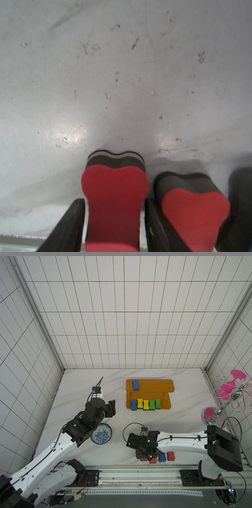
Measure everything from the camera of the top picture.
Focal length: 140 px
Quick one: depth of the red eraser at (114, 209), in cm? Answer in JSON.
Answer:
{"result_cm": 8}
